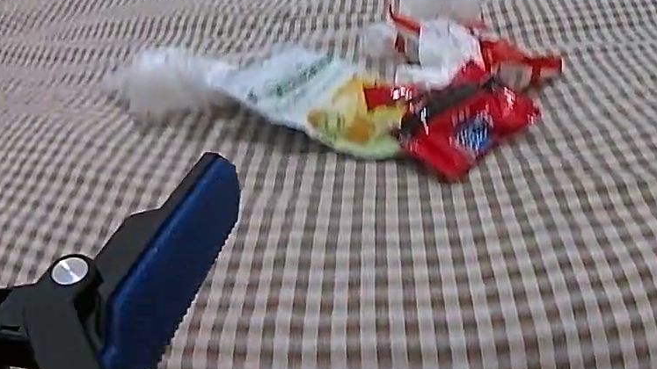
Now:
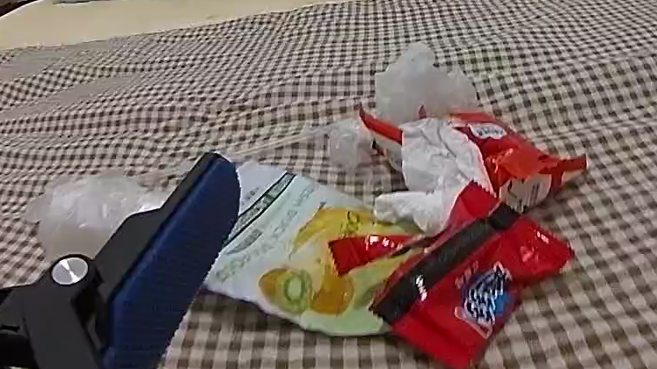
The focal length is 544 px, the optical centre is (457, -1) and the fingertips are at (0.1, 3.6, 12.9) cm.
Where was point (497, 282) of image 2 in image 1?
[483, 128]
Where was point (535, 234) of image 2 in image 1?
[513, 97]
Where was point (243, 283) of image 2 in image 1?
[294, 115]
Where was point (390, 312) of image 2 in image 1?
[403, 135]
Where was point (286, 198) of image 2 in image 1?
[326, 72]
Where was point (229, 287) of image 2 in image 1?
[283, 118]
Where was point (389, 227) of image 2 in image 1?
[406, 86]
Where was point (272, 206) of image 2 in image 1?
[315, 75]
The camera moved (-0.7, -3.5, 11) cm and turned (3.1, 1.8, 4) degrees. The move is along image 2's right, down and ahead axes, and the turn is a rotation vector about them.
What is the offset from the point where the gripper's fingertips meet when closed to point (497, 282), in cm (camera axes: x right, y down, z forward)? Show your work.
In image 1: (483, 128)
Lens distortion: too large to triangulate
Estimated depth ~ 23.6 cm
Right of the camera ~ 2.0 cm
Down from the camera ~ 13.7 cm
Offset = (right, down, depth) - fingertips = (2.0, 13.7, 23.6) - (0.1, 3.6, 12.9) = (1.9, 10.1, 10.7) cm
Between the fingers? no
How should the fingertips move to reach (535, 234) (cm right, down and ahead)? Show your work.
In image 1: (513, 97)
Lens distortion: too large to triangulate
Estimated depth ~ 26.0 cm
Right of the camera ~ 4.0 cm
Down from the camera ~ 12.1 cm
Offset = (right, down, depth) - fingertips = (4.0, 12.1, 26.0) - (0.1, 3.6, 12.9) = (3.9, 8.5, 13.1) cm
Between the fingers? no
